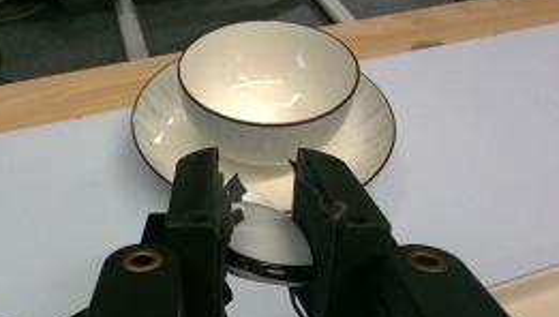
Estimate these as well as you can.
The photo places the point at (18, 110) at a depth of 38.7 centimetres.
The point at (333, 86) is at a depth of 32.3 centimetres.
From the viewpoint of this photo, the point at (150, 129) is 32.1 centimetres away.
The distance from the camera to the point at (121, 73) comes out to 43.5 centimetres.
